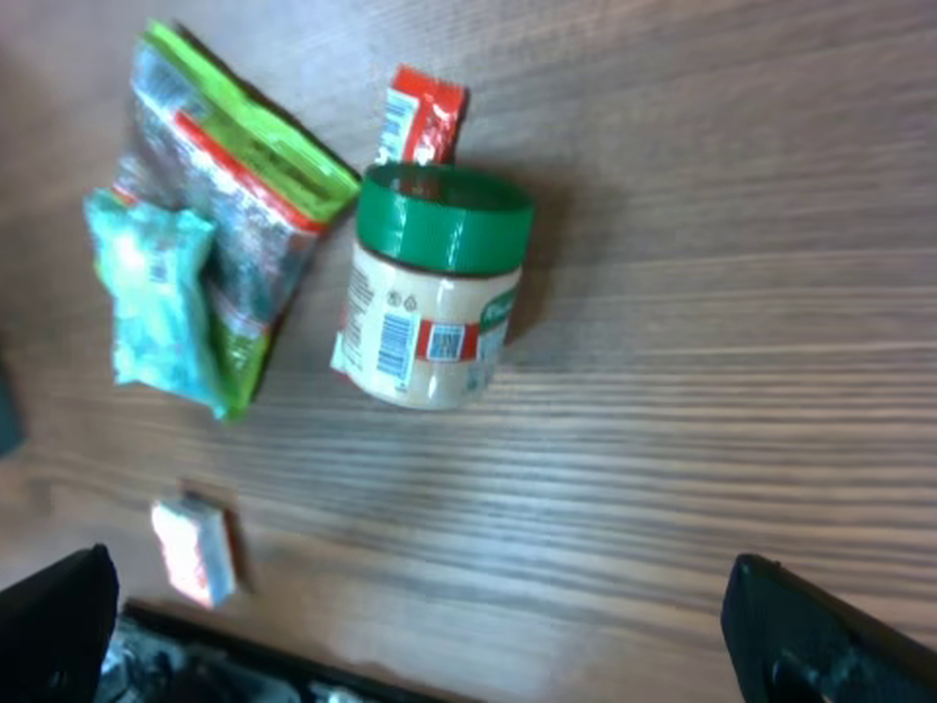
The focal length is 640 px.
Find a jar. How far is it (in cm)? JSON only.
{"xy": [446, 217], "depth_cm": 21.2}
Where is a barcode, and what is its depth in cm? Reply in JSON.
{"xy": [449, 332], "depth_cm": 23.0}
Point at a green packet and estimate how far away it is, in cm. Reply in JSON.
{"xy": [219, 159], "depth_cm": 30.3}
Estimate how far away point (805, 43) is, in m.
0.198
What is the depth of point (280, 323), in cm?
35.8
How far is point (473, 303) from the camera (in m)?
0.226
